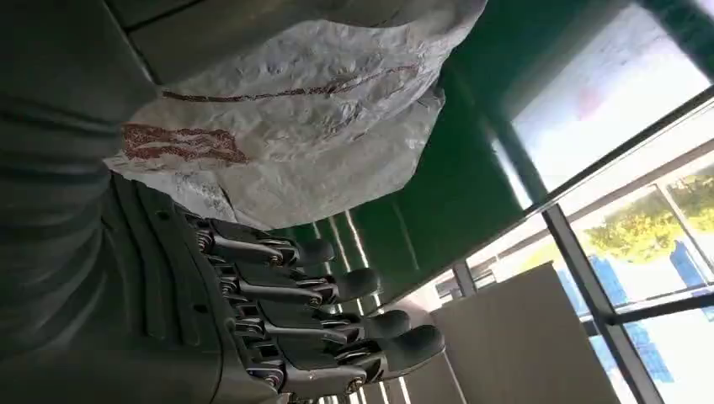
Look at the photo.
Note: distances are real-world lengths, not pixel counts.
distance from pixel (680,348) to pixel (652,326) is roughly 0.17 m
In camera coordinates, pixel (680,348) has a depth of 2.26 m.
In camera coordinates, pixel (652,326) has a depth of 2.37 m.
